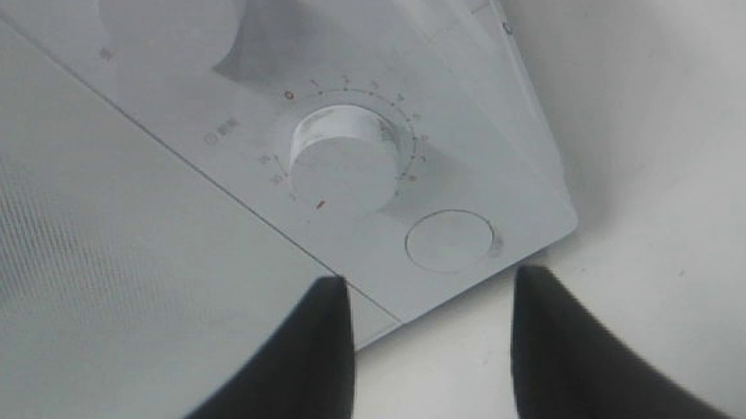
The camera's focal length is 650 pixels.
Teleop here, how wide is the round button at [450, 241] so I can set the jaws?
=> About 36 mm
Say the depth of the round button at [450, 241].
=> About 260 mm
